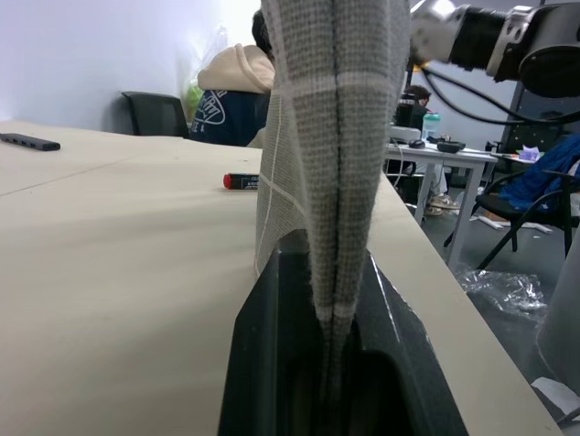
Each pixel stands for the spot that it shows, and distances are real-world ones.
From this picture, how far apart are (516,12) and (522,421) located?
36.2cm

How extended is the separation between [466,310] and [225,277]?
15.2cm

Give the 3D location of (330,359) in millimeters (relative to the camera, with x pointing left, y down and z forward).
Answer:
(-7, 24, 62)

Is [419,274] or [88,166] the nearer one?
[419,274]

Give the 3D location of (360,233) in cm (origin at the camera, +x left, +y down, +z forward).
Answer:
(-1.2, 0.3, 6.0)

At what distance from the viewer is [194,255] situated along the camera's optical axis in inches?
9.52

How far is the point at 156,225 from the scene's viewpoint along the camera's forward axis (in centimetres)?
28.4

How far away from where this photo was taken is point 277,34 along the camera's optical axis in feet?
0.198

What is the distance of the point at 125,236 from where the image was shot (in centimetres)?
25.9

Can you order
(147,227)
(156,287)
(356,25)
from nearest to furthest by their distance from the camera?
(356,25), (156,287), (147,227)

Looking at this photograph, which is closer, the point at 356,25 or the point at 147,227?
the point at 356,25

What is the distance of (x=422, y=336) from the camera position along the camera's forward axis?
0.199 feet

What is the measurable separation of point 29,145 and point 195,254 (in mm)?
434

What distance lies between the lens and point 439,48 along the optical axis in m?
0.370

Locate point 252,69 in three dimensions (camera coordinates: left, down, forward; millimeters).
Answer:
(109, -436, 1048)

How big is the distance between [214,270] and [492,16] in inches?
13.98

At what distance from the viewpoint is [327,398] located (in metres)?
0.063

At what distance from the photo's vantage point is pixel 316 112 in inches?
2.35

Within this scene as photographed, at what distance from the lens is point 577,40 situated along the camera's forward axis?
305mm

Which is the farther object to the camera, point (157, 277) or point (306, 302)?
point (157, 277)

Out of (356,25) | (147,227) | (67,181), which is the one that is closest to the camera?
(356,25)

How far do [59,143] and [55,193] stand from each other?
277mm

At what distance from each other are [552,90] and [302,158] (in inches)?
15.23
